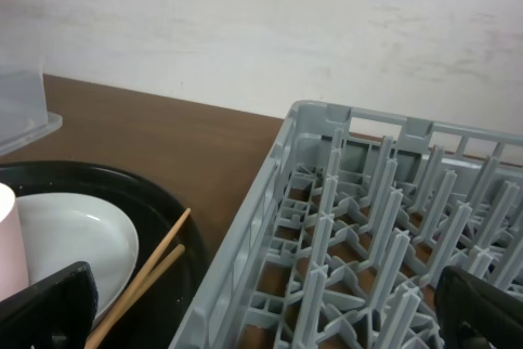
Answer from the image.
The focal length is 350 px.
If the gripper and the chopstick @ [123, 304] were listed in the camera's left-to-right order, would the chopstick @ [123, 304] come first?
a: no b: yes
b
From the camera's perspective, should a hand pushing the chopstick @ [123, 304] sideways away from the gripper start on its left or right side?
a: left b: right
b
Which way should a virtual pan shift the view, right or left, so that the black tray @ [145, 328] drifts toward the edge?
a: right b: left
a
